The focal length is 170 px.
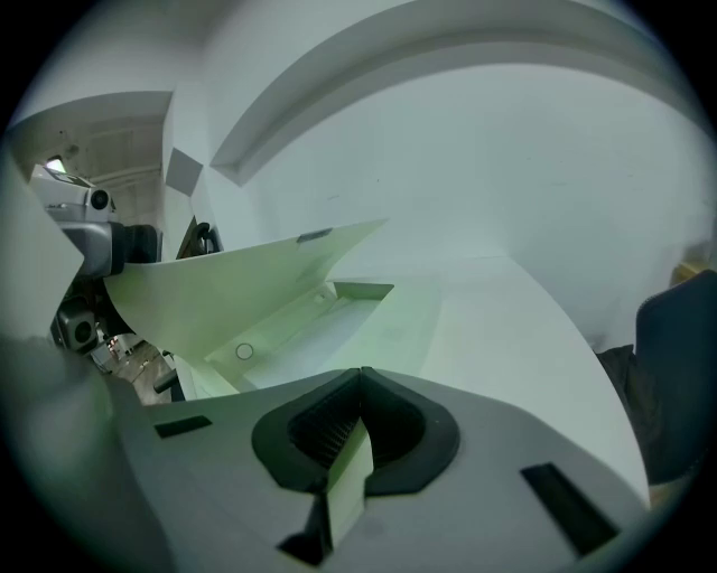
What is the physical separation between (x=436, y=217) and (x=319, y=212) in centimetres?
41.3

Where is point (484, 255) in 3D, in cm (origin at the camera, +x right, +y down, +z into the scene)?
(35.7, -8.9, 42.2)

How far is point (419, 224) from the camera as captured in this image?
0.47 m

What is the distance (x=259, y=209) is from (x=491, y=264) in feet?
3.23

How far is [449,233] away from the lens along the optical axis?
0.44 metres

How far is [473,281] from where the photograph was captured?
1.047 ft

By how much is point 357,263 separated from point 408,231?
8.60 inches

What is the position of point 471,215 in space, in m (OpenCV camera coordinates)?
(0.302, -0.195, 0.397)

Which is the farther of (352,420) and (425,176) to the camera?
(425,176)

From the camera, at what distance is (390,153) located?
41.7 cm

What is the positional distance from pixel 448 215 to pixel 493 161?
0.19m

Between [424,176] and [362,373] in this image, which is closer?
[362,373]

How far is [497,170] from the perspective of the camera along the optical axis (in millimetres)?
314

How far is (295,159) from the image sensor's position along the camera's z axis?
0.55 m

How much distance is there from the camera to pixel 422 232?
1.566 feet

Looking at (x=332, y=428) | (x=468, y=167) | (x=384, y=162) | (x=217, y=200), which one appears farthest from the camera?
(x=217, y=200)

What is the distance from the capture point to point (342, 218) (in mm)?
576
